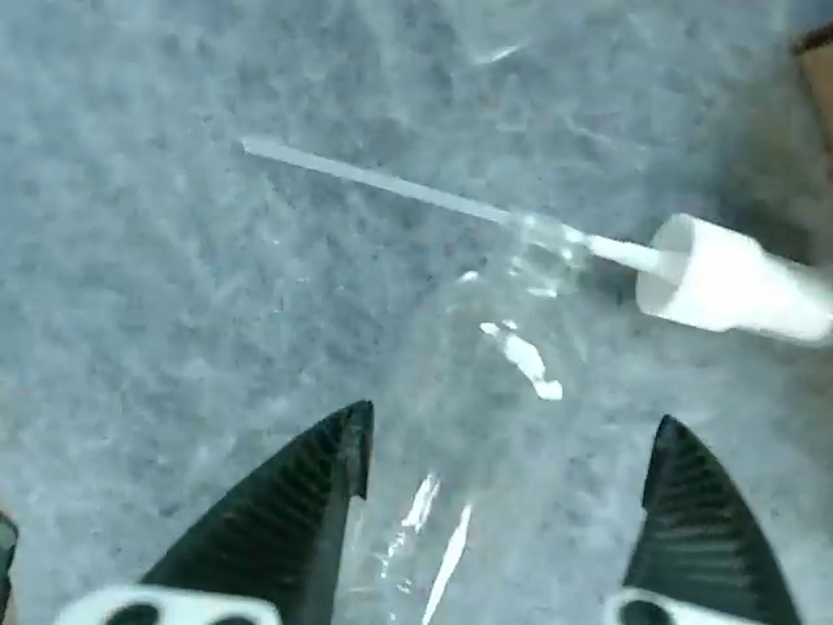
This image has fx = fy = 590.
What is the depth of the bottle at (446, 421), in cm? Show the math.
Actual size ≈ 4.5 cm
Opposite edges: (375, 400), (546, 451)
Apparent size = sqrt((546 - 375)^2 + (451 - 400)^2) = 178 px
Depth = focal length * actual size / apparent size = 590 * 4.5 / 178 = 14.9 cm
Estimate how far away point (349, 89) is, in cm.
13.2
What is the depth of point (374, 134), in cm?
13.4
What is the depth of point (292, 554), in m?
0.089
